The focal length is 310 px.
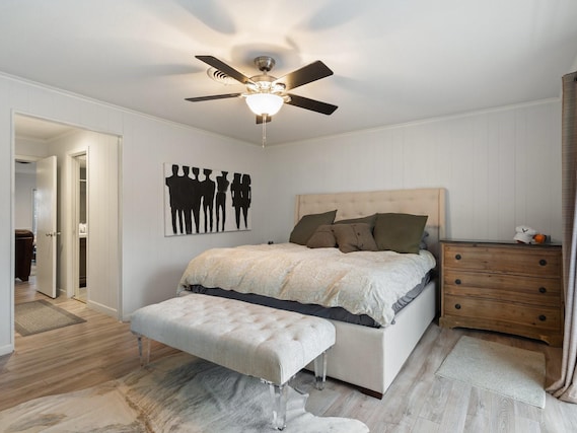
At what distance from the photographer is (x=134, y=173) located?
371 cm

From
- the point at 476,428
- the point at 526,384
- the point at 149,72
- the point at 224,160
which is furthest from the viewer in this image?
the point at 224,160

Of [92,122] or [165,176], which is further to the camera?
[165,176]

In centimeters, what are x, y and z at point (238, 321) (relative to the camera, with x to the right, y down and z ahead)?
(-33, 70, 212)

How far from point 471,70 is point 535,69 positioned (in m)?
0.53

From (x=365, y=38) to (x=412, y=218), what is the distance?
6.64 feet

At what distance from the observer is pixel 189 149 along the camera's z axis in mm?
4275

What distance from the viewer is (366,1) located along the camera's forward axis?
1733mm

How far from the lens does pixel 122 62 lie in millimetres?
2496

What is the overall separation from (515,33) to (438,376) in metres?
2.43

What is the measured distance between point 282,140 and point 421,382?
12.5 ft

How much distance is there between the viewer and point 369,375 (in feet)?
6.78

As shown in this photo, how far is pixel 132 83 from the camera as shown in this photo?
9.53 ft

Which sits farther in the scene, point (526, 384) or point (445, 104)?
point (445, 104)

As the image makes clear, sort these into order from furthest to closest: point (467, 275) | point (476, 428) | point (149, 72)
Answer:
1. point (467, 275)
2. point (149, 72)
3. point (476, 428)

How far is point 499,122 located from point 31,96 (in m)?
4.70

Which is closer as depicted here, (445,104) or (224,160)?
(445,104)

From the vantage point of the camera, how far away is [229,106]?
3480 millimetres

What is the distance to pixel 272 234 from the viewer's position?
535 centimetres

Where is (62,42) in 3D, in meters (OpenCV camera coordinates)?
(-1.55, -1.20, 2.23)

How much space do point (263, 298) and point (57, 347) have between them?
80.2 inches

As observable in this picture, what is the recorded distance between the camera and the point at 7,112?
112 inches

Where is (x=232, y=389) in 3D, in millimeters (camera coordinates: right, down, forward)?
(-375, 1178, 2158)
